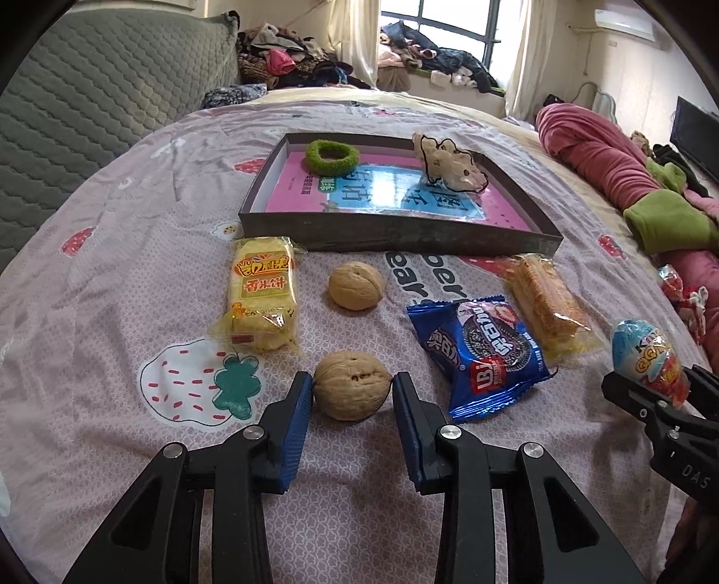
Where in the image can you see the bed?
(113, 251)

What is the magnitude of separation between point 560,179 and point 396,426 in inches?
24.48

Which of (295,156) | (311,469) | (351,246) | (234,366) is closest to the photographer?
(311,469)

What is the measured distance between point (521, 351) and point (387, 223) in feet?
0.435

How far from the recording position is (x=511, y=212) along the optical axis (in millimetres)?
291

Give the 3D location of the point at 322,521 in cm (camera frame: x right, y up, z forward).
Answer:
(-1.4, -8.9, 9.0)

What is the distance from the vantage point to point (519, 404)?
0.423 feet

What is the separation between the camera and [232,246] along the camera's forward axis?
0.210m

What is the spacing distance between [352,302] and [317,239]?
7.1 cm

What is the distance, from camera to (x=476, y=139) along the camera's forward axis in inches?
20.27

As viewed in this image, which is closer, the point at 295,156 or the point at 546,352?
the point at 546,352

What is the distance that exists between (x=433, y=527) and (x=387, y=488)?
2.9cm

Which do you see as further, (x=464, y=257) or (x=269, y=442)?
(x=464, y=257)

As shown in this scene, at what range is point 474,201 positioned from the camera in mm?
298

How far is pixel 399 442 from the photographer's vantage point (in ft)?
0.380

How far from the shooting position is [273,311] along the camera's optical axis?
0.135m

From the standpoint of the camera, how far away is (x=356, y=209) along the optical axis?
0.255m

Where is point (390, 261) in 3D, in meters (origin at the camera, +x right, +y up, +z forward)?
(0.028, 0.037, 0.217)
